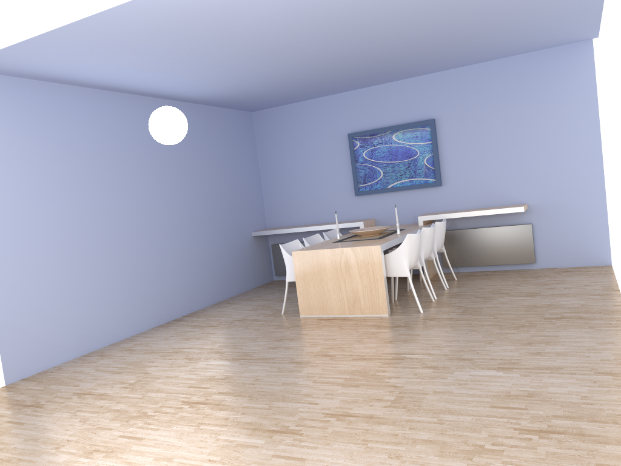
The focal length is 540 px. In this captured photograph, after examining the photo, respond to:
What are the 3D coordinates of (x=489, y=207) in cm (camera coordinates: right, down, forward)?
(232, -33, 699)

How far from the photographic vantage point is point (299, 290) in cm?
578

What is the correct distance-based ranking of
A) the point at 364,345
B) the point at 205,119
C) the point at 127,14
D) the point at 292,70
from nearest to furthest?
1. the point at 127,14
2. the point at 364,345
3. the point at 292,70
4. the point at 205,119

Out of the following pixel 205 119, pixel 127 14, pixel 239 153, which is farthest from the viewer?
pixel 239 153

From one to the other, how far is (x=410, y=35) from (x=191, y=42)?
210 cm

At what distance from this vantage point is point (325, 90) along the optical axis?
7416mm

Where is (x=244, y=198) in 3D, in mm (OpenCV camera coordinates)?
(-998, -524, 8086)

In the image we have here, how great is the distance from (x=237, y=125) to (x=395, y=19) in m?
3.93

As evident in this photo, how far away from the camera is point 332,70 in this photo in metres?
6.28

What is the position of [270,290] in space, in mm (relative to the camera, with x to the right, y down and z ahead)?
(-583, 828, 7774)

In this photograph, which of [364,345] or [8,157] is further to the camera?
[8,157]

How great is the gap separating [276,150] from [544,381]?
588cm

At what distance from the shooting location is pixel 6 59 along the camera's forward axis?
440cm

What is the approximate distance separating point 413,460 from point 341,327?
8.69 ft

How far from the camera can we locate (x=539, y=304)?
16.7ft

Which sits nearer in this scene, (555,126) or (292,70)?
(292,70)

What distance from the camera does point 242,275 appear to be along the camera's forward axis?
25.9ft

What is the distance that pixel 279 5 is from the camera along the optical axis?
393 centimetres

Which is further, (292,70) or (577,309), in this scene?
(292,70)

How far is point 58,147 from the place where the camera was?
5.27 meters

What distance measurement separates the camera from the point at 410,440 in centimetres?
274

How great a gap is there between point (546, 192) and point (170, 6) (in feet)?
16.6

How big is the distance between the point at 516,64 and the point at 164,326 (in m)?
5.34
